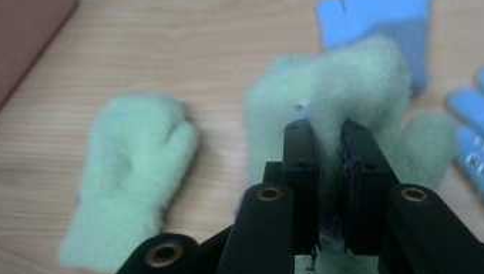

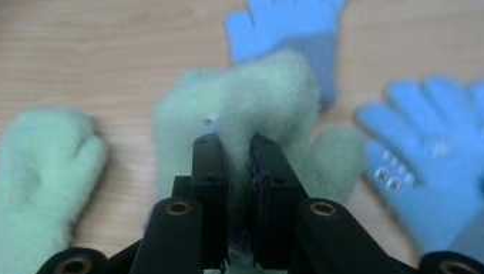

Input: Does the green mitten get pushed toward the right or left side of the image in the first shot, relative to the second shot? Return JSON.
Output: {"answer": "right"}
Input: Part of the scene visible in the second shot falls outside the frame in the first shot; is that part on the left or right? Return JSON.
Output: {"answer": "right"}
